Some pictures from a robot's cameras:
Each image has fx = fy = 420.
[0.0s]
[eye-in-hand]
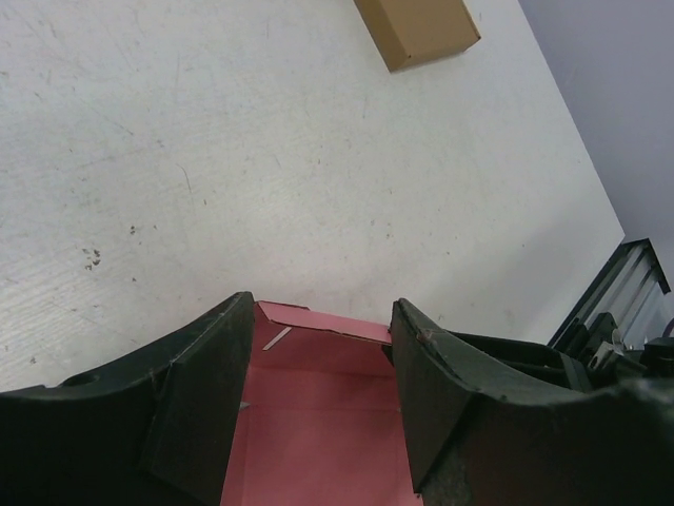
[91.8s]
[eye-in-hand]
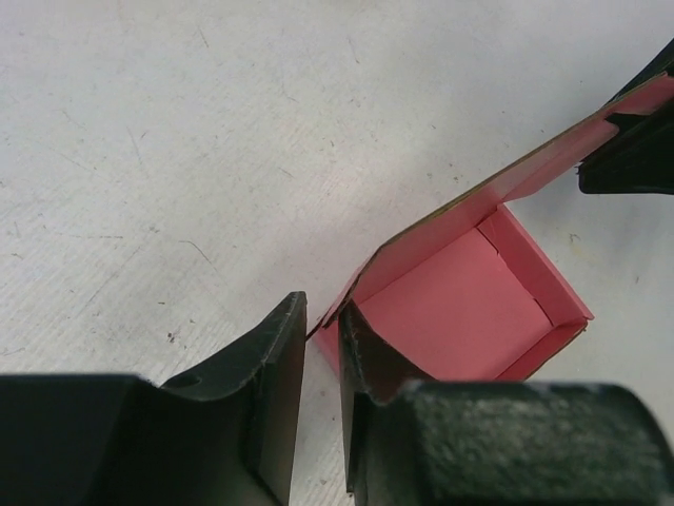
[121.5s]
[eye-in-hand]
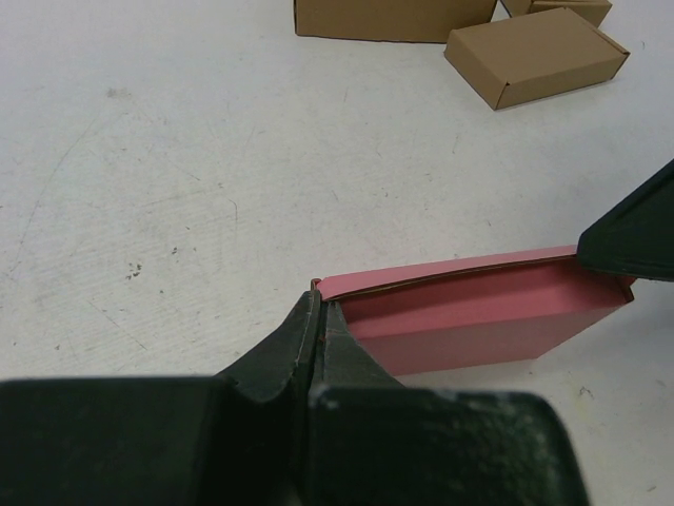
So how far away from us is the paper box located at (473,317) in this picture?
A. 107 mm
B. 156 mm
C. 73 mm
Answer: B
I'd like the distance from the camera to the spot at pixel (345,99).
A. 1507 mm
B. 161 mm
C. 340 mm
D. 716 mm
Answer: C
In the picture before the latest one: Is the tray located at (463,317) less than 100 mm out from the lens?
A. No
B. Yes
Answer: A
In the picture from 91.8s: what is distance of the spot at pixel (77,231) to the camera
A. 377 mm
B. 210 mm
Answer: B
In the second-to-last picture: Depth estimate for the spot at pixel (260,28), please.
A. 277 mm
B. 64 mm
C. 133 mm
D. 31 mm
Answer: A
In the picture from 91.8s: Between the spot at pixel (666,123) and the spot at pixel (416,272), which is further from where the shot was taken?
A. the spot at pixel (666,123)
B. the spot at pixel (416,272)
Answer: B
